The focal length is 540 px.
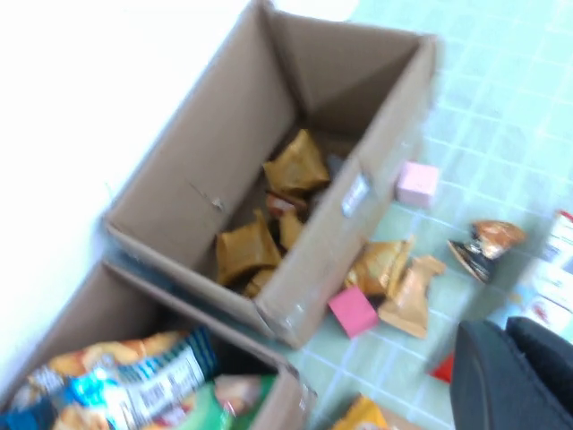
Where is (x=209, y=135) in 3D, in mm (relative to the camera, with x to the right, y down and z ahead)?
(-75, -88, 551)

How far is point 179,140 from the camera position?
0.513m

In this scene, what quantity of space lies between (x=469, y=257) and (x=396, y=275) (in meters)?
0.083

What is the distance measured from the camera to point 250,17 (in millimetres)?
535

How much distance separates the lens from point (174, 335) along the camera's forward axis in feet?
1.552

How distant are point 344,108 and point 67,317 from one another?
374 millimetres

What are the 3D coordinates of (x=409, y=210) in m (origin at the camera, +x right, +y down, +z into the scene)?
(0.159, -0.015, 0.680)

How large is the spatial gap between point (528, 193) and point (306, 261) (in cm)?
34.0

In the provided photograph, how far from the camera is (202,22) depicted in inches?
19.58

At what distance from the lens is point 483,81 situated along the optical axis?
28.98 inches

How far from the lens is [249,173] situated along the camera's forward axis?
2.122 ft

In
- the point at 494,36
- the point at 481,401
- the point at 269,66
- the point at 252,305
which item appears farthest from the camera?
the point at 494,36

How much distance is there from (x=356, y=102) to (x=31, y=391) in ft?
1.417

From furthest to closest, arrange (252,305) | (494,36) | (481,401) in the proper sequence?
(494,36) → (252,305) → (481,401)

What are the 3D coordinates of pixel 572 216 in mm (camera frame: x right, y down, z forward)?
(300, -6, 565)

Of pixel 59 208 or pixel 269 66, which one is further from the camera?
pixel 269 66

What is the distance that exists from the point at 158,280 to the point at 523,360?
519mm

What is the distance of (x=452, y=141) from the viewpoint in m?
0.707

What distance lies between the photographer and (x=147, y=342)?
0.459 metres

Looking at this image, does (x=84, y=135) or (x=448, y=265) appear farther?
(x=448, y=265)

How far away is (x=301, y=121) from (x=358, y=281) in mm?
221

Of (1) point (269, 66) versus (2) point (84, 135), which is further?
(1) point (269, 66)

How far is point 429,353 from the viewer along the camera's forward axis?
602 mm
